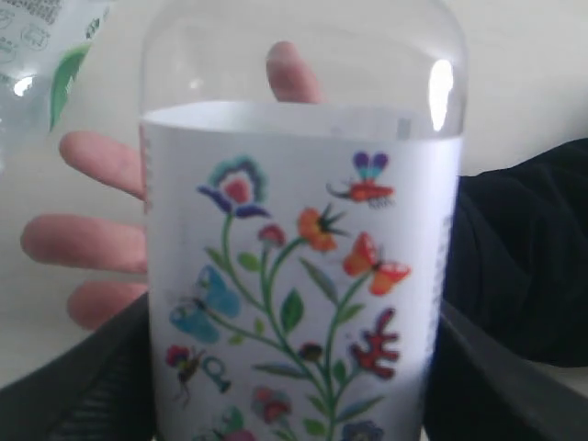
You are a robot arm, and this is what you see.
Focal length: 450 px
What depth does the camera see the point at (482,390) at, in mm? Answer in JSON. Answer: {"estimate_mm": 73}
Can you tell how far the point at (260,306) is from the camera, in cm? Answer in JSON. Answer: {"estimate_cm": 7.1}
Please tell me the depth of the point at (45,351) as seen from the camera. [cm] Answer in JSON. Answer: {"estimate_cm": 24.0}
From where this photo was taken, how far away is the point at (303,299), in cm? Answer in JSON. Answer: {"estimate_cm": 7.1}
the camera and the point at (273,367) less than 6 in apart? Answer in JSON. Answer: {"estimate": true}
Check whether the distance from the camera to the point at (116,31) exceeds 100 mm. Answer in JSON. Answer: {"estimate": true}
